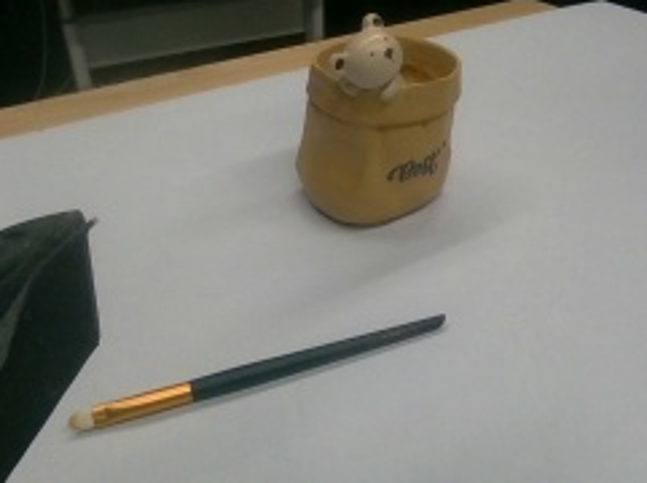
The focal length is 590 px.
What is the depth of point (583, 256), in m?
0.291
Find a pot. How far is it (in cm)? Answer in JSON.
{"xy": [377, 135], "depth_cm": 27.6}
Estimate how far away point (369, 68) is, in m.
0.251
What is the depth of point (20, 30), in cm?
159.8
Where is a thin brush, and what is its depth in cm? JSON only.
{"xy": [256, 374], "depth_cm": 22.5}
